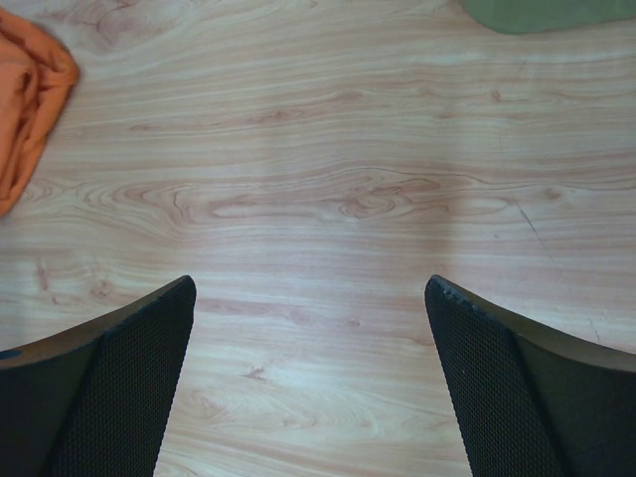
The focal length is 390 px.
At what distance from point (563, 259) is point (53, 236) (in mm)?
503

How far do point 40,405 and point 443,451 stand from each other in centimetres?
32.9

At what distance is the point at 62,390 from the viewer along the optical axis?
0.235 feet

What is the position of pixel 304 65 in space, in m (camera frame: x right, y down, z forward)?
(-0.008, -0.147, 0.329)

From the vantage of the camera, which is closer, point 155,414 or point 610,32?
point 155,414

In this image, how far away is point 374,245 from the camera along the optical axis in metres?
0.32

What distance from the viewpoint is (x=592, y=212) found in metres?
0.27

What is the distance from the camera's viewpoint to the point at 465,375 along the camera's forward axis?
0.11m

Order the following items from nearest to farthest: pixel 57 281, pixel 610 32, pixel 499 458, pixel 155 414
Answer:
pixel 499 458
pixel 155 414
pixel 610 32
pixel 57 281

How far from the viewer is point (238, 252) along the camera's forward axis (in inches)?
14.20

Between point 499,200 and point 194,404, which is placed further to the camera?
point 194,404

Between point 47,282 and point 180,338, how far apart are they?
40.3cm

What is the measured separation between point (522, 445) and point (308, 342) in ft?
0.89

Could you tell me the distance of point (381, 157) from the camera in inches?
12.40

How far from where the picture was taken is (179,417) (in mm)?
395

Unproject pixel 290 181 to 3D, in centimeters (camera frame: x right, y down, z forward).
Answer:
(-2.0, -4.9, 34.0)

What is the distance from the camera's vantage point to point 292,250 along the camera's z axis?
34.4 cm

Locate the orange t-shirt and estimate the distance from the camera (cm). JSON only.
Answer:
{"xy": [25, 94], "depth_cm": 39.3}
